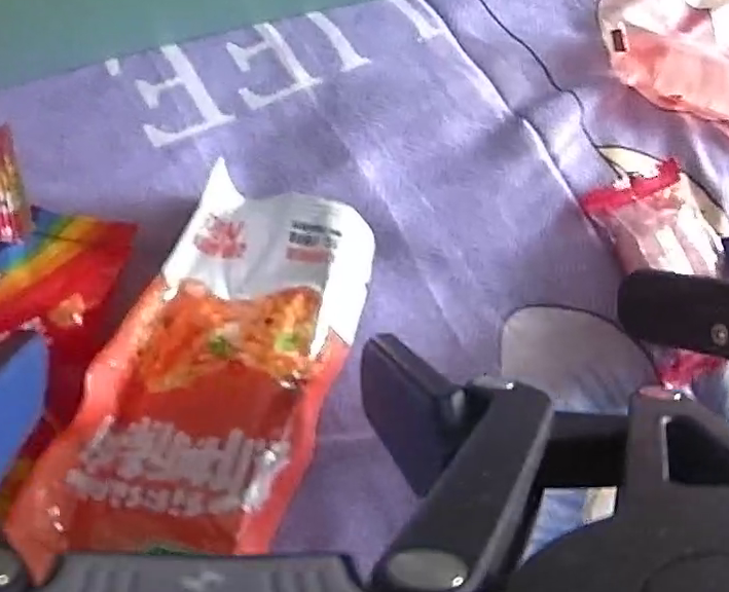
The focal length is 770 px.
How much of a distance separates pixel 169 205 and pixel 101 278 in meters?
0.036

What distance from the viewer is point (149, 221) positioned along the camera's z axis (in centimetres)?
19.1

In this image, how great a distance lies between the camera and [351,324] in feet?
0.591

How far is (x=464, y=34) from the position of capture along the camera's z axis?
24.5cm

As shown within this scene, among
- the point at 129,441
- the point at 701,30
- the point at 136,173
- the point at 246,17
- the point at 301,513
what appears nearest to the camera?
the point at 129,441

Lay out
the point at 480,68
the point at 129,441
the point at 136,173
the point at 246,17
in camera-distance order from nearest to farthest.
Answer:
the point at 129,441
the point at 136,173
the point at 246,17
the point at 480,68

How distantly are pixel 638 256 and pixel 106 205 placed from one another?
15.1cm

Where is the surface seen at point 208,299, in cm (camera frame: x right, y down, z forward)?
(-3.5, 0.1, 17.1)

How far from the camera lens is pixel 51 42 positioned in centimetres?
18.7

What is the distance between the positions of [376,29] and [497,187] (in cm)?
6.5

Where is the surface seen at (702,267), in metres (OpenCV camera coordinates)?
(0.103, -0.005, 0.215)

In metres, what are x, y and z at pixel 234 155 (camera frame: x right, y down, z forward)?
(-0.035, -0.039, 0.206)

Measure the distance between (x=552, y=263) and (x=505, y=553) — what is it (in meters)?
0.155

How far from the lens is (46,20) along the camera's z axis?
0.177 meters

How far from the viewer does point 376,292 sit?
20.1cm

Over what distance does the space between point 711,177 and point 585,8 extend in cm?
7.8

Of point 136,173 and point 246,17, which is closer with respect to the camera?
point 136,173

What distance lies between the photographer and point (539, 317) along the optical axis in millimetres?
212

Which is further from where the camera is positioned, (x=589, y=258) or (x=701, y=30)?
(x=701, y=30)

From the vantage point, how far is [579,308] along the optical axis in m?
0.216

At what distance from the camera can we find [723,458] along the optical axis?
0.283 ft

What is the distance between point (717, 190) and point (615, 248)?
5.5 cm

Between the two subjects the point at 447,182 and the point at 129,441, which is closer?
the point at 129,441
